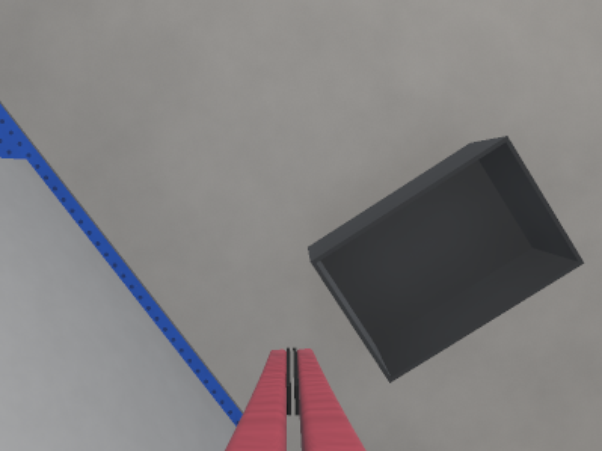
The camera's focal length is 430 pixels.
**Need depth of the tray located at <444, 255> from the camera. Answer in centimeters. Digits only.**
25.9

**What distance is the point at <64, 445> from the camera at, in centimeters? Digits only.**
58.9

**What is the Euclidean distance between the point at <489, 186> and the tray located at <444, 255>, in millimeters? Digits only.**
49

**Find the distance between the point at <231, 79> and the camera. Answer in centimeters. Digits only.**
24.8

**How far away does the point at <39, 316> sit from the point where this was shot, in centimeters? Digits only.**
69.8

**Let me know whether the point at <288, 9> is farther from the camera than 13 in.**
No.

